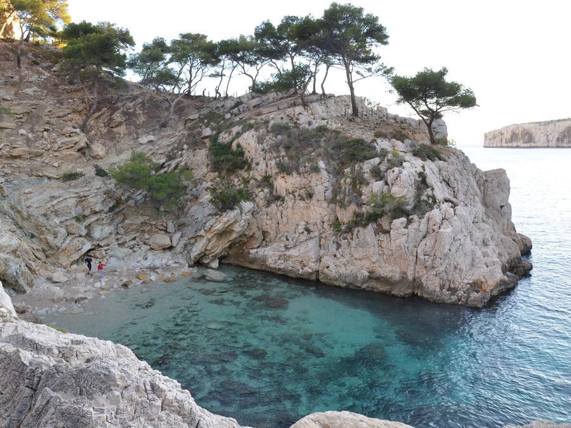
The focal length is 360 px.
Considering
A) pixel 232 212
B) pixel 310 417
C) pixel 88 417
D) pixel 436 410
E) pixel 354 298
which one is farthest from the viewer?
pixel 232 212

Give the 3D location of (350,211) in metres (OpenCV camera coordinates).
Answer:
(4.72, -0.21, 26.62)

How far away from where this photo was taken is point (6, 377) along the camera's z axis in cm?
660

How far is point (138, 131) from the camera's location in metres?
36.6

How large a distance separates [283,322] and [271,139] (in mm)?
17110

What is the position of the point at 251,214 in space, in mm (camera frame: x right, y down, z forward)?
(-2737, 77, 29423)

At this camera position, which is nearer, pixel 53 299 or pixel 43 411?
pixel 43 411

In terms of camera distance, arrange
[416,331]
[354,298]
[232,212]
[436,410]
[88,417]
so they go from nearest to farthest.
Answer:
[88,417]
[436,410]
[416,331]
[354,298]
[232,212]

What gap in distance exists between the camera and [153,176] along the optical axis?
2869cm

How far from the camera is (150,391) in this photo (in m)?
6.86

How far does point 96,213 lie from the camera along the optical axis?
27470mm

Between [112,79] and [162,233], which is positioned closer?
[162,233]

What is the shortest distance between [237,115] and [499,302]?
28573 mm

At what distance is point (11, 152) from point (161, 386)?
2929 centimetres

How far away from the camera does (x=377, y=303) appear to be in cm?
2300

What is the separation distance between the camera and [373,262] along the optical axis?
982 inches

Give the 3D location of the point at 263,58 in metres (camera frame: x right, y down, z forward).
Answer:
(-2.56, -18.21, 42.58)

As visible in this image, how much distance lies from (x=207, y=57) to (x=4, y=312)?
3547cm

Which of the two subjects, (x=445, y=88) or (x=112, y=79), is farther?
(x=112, y=79)

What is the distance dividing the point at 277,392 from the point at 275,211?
54.6ft

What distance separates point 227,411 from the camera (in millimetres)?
13161

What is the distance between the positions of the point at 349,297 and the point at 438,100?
20111 mm

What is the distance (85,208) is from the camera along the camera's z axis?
26999 mm
